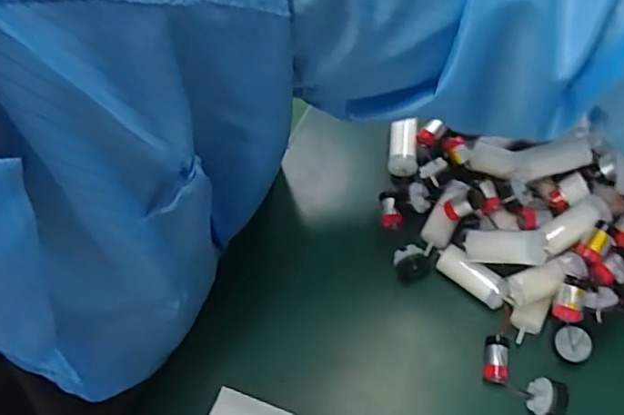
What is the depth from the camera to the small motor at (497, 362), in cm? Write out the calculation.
Edge pixels: (499, 334), (494, 384)
Physical size parallel to the image plane ~ 3.1 cm
Size in the image = sqrt((499 - 494)**2 + (384 - 334)**2) = 50 px
Focal length ~ 600 px
Distance from the camera = focal length * physical size / size in the image = 600 * 3.1 / 50 = 37.2 cm
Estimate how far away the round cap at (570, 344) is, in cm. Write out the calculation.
Edge pixels: (553, 344), (593, 344)
Physical size parallel to the image plane ~ 2.5 cm
Size in the image = 593 - 553 = 40 px
Distance from the camera = focal length * physical size / size in the image = 600 * 2.5 / 40 = 37.5 cm
